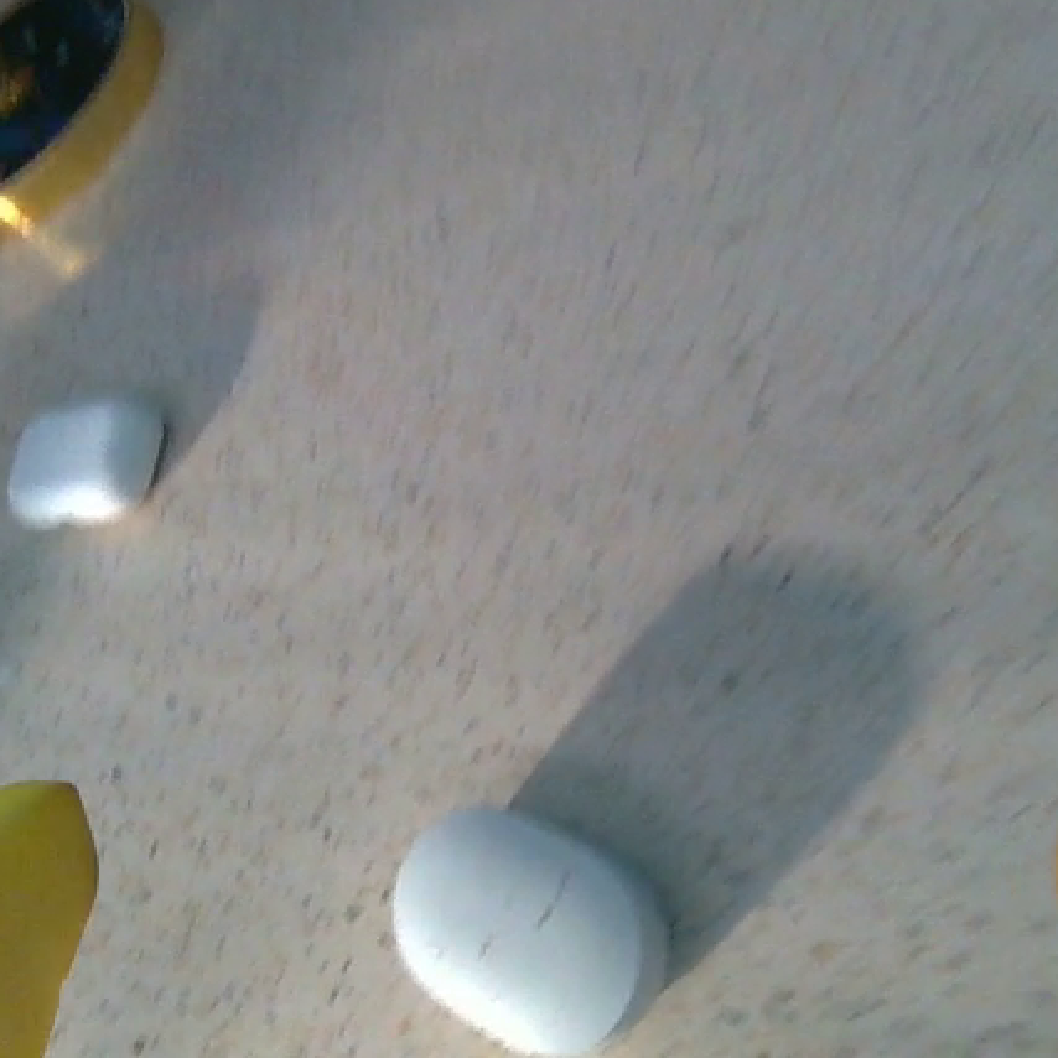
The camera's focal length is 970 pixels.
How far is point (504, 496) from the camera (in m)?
0.27
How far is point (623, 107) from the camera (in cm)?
31.4
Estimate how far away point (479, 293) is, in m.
0.31
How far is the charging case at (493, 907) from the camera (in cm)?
20.2
